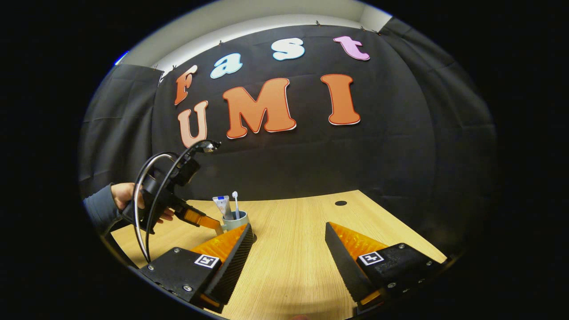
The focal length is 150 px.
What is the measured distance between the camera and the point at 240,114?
675mm

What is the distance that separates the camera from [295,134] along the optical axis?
0.672 meters

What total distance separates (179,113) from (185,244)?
3.050 ft

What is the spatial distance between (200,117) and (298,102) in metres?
0.599

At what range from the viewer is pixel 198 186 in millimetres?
845

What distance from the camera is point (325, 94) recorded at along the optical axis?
599 mm

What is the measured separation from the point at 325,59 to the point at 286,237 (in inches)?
37.90

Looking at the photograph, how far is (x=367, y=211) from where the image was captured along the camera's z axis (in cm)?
48.6

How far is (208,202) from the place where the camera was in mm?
843

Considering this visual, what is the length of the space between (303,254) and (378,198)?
2.039ft

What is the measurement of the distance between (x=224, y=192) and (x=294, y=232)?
57.1cm

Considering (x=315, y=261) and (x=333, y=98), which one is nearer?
(x=315, y=261)

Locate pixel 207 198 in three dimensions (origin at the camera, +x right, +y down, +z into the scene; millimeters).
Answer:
(-551, 268, 857)

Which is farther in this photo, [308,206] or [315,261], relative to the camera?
[308,206]

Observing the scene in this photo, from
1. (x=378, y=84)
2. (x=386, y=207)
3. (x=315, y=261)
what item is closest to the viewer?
(x=315, y=261)

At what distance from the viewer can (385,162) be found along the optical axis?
63.9cm

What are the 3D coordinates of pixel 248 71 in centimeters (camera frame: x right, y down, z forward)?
(-21.4, -58.9, 61.7)

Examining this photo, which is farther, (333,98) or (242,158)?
(242,158)

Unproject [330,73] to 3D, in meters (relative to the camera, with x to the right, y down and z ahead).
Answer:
(0.227, -0.530, 0.565)

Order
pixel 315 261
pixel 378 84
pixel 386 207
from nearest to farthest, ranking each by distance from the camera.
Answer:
pixel 315 261, pixel 378 84, pixel 386 207

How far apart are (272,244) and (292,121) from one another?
596mm

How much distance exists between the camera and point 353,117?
0.609 meters

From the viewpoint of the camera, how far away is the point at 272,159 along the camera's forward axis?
0.726 meters
